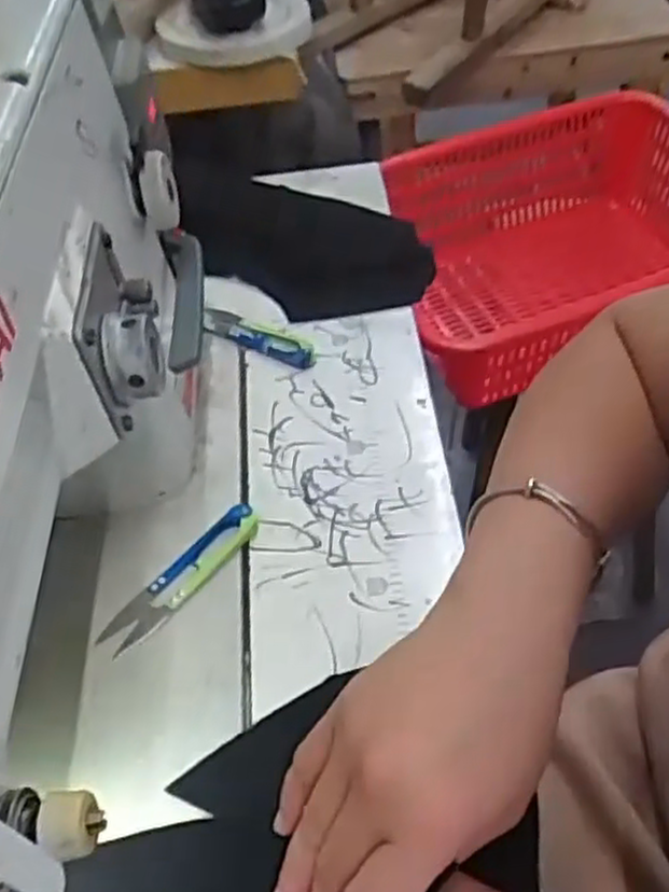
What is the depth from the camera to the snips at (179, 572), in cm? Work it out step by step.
Edges: (96, 645), (248, 505)
True size parallel to the image plane ≈ 11.1 cm
Size in pixels = √((248 - 96)² + (645 - 505)²) = 207 px
Focal length ≈ 830 px
Distance from the camera = focal length · true size / size in pixels = 830 · 11.1 / 207 = 44.5 cm
